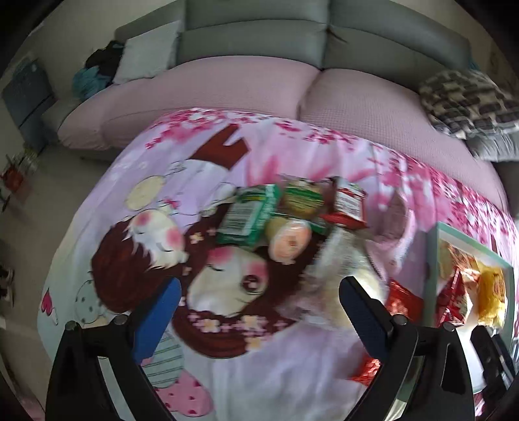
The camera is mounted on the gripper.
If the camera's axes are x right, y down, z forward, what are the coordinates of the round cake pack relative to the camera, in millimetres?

30, 17, 193

